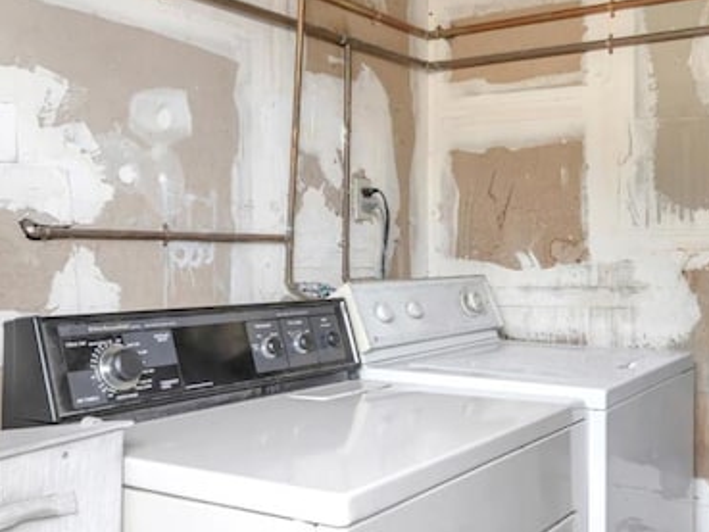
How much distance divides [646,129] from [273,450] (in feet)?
4.52

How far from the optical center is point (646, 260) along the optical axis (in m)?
1.93

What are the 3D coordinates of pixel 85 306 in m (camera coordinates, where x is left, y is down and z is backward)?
(0.49, 0.07, -1.48)

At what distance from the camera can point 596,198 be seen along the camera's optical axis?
2.01 m

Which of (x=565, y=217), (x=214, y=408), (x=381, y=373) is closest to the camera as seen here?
(x=214, y=408)

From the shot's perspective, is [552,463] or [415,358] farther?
[415,358]

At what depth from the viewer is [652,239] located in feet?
6.29

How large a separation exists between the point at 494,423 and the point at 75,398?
0.66m

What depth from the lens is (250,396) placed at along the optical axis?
151 cm

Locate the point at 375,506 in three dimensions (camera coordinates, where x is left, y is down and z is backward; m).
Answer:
(-0.03, 0.28, -0.88)

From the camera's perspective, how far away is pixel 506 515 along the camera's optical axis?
43.6 inches

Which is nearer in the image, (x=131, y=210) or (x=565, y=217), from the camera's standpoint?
(x=131, y=210)

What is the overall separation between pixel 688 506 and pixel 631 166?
2.91ft

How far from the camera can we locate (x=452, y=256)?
2318 mm

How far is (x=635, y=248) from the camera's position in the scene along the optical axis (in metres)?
1.95

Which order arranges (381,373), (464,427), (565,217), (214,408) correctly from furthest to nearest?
(565,217) → (381,373) → (214,408) → (464,427)

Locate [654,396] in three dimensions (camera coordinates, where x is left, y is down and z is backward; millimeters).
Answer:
(-643, 282, -1553)

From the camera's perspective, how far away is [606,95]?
200 cm

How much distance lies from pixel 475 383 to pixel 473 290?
66 cm

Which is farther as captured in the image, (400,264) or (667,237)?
(400,264)

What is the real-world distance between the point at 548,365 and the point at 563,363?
5 cm

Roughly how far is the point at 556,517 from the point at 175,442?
2.05 ft

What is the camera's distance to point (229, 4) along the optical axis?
1.73 meters
